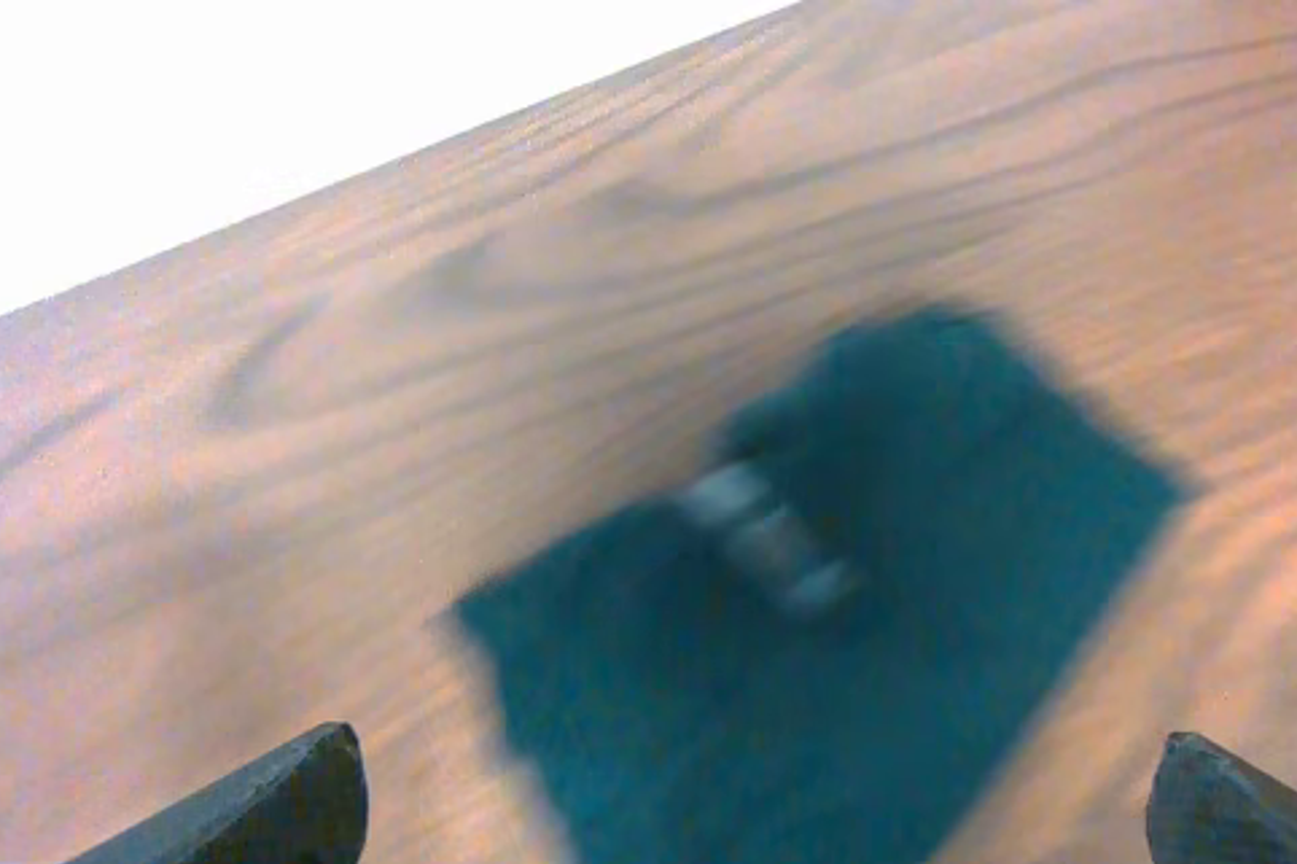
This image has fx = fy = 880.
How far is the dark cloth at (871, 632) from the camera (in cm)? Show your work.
Physical span: about 21.7 cm
Endpoints: (572, 844), (1132, 449)
Span in pixels = sqrt((1132 - 572)^2 + (844 - 449)^2) = 685 px
Depth = focal length * physical span / span in pixels = 880 * 21.7 / 685 = 27.9 cm
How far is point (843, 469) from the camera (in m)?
0.295
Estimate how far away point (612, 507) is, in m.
0.295
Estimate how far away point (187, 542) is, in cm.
29.8
